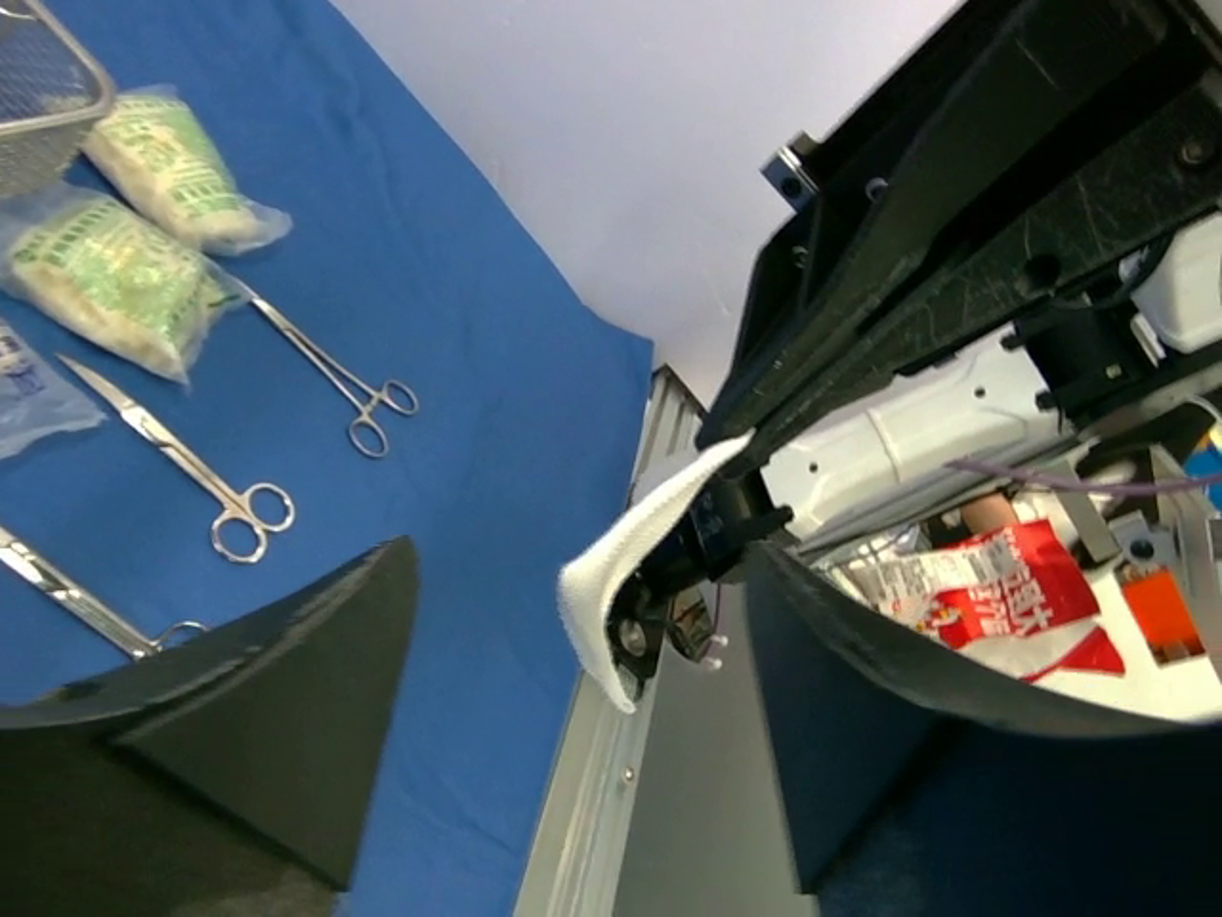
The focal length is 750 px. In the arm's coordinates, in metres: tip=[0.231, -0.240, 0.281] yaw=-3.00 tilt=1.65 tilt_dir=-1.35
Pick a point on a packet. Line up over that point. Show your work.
Packet: pixel (149, 144)
Spot straight below the gripper: (88, 854)
Error right in the picture ≈ -0.146 m (measured parallel to the ground, though from here the point appears right of the landing spot)
Error up in the picture ≈ 0.327 m
Picture right, in the arm's axes = (cos(yaw), sin(yaw)) = (cos(-3.00), sin(-3.00)) = (-0.990, -0.141)
Picture up, in the arm's axes = (-sin(yaw), cos(yaw)) = (0.141, -0.990)
Move = error right × picture right + error up × picture up = -0.146 × (-0.990, -0.141) + 0.327 × (0.141, -0.990) = (0.191, -0.303) m
Target = tip + move = (0.231, -0.240) + (0.191, -0.303) = (0.422, -0.543) m
Length of the move = √(0.191² + (-0.303)²) = 0.358 m
Lined up before the move (within 0.02 m)? 0.358 ≥ 0.02, so no
